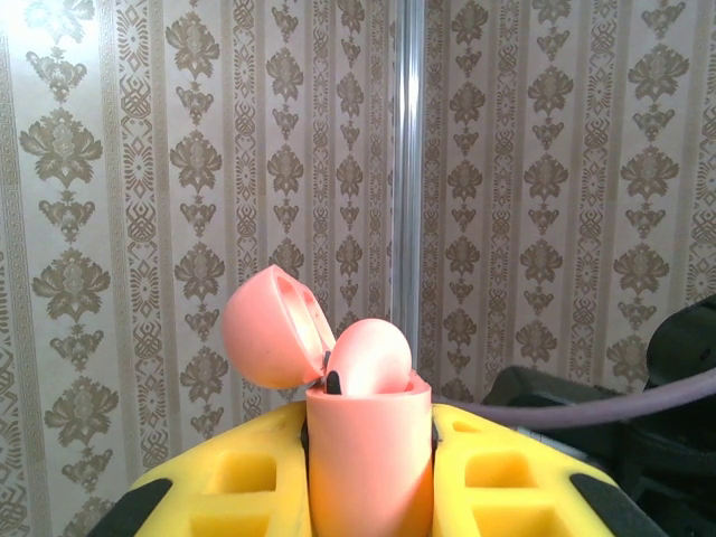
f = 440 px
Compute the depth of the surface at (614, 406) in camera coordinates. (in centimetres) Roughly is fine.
19 cm.
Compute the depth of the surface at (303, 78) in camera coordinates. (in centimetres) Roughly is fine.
65 cm.
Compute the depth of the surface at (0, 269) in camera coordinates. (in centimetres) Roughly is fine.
39 cm.
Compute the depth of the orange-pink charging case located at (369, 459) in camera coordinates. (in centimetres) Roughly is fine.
6 cm.
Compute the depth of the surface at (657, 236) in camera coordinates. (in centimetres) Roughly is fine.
61 cm.
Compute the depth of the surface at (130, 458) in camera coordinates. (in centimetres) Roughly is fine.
50 cm.
